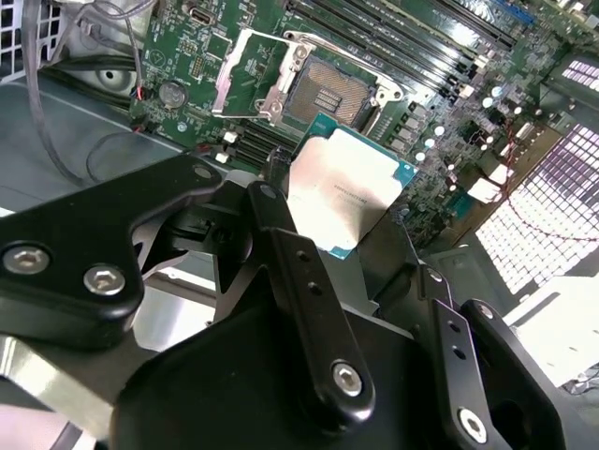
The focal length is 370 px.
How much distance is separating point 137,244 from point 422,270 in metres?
0.087

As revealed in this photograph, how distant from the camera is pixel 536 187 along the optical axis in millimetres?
280

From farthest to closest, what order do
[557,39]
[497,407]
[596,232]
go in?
[557,39] > [596,232] > [497,407]

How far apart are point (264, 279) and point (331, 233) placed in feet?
0.225

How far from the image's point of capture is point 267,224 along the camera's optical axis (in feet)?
0.318

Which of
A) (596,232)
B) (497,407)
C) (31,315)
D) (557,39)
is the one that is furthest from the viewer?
(557,39)

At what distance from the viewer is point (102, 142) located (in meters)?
0.273

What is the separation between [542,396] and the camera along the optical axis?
0.086m

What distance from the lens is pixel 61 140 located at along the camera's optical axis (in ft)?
0.839

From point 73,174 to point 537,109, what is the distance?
341 mm

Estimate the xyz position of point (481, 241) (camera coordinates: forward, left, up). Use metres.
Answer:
(0.312, -0.155, -0.016)

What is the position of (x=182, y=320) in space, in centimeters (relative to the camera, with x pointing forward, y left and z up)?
(40.6, 12.8, -10.7)

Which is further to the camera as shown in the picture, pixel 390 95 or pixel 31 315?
pixel 390 95

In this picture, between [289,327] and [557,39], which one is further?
[557,39]

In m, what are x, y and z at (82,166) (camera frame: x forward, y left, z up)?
(0.244, 0.143, 0.037)

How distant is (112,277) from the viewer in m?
0.066

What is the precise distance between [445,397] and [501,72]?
0.286 m

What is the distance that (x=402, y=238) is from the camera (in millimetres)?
137

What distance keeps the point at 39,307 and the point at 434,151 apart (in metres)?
0.315

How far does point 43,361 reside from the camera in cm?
5.9

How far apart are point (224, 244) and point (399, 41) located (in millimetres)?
231

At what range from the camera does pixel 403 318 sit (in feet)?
0.353

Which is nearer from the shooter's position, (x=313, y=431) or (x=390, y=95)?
(x=313, y=431)
